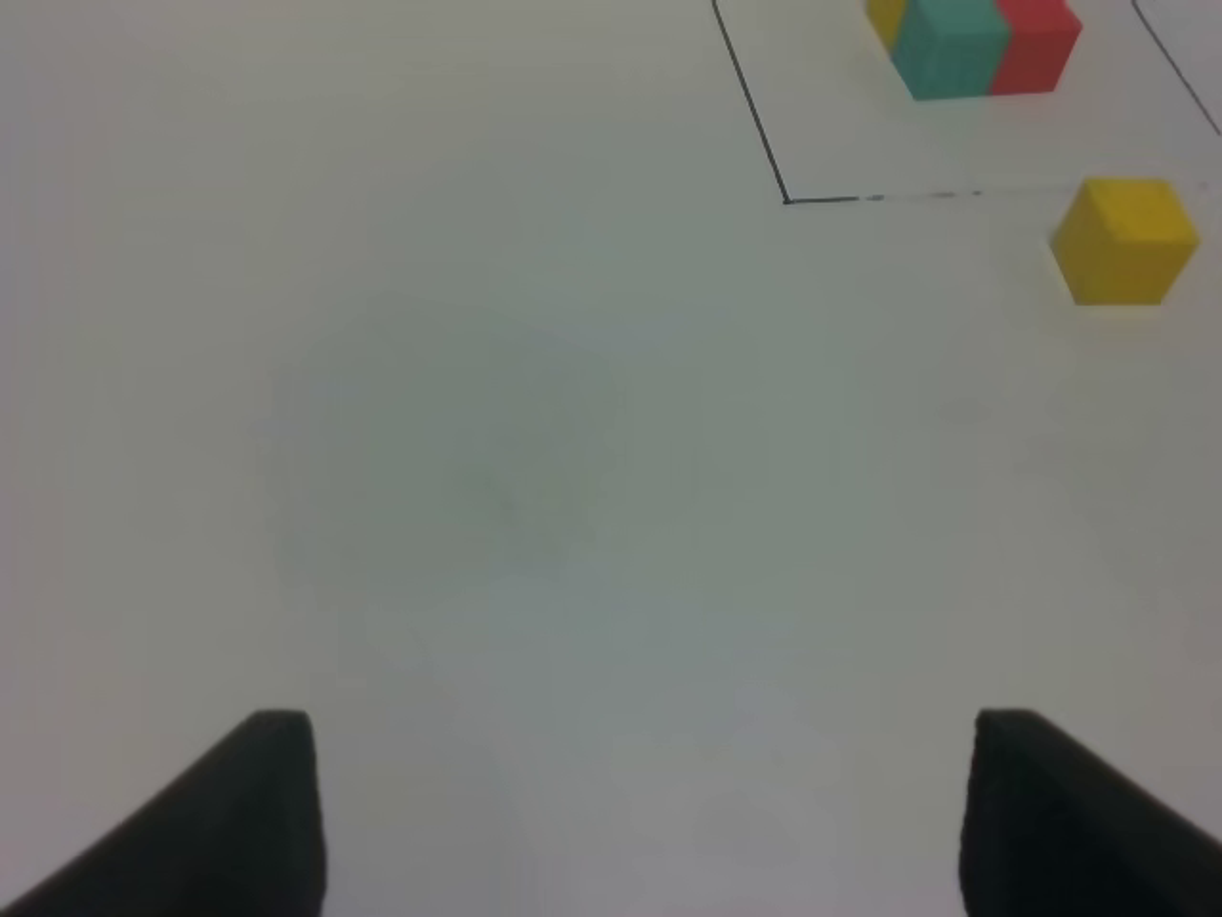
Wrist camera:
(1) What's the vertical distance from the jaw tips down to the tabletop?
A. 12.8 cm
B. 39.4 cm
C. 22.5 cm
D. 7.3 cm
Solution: C
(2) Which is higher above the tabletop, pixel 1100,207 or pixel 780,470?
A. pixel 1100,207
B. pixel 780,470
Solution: A
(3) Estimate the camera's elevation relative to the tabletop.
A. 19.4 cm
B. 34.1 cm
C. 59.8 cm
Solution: B
